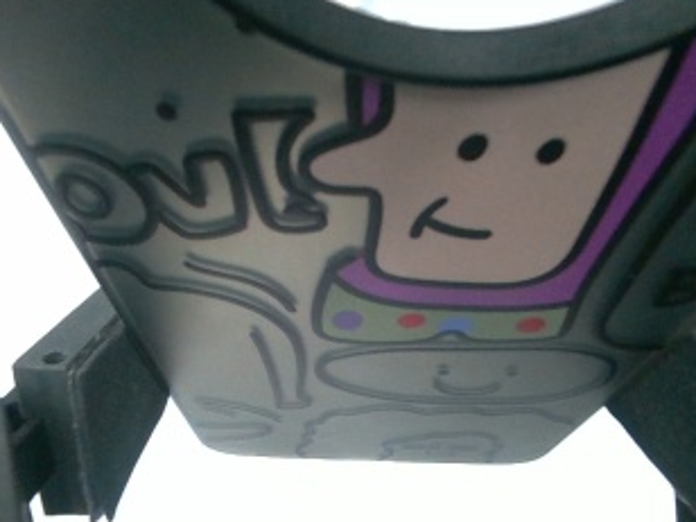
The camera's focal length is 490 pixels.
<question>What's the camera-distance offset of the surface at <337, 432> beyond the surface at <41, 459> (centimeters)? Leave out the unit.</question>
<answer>3.2</answer>
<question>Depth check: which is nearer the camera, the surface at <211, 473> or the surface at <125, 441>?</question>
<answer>surface at <125, 441></answer>
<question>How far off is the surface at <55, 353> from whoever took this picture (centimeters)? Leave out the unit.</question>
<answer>6.1</answer>
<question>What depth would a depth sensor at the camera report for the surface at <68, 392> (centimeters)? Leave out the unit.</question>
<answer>6.0</answer>
